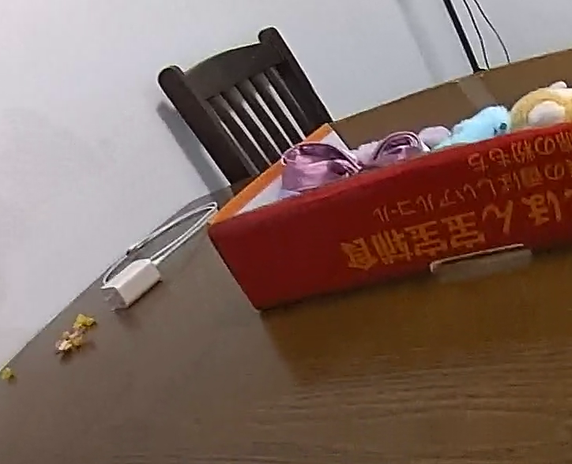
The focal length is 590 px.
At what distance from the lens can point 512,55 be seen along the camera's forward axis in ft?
5.981

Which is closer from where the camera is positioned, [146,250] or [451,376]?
[451,376]

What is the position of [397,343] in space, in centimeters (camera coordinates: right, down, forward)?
(5.5, 5.5, 28.4)

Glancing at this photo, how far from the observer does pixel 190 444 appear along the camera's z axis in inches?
11.55

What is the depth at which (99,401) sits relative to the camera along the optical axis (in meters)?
0.421

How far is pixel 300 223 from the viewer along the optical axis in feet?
1.157

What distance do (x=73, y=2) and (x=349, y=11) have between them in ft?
3.105

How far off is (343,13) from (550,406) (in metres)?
1.619

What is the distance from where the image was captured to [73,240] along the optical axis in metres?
0.859

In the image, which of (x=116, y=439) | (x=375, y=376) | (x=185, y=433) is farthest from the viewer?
(x=116, y=439)

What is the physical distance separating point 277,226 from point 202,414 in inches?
4.77

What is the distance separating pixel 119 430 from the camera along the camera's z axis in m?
0.353

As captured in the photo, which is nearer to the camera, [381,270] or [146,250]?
[381,270]

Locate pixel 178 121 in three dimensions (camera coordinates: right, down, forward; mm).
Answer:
(-200, -212, 1073)

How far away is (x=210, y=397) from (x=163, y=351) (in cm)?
11.9

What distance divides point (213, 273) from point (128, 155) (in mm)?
493

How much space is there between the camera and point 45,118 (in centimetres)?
86.2

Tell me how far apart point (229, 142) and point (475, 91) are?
0.607 meters

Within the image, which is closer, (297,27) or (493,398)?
(493,398)

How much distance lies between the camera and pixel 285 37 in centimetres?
140.2

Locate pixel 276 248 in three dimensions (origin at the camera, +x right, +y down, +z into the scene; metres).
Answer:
(-0.006, 0.010, 0.370)

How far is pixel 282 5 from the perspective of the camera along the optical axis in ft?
4.647

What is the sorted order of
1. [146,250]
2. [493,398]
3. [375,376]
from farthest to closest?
[146,250] → [375,376] → [493,398]
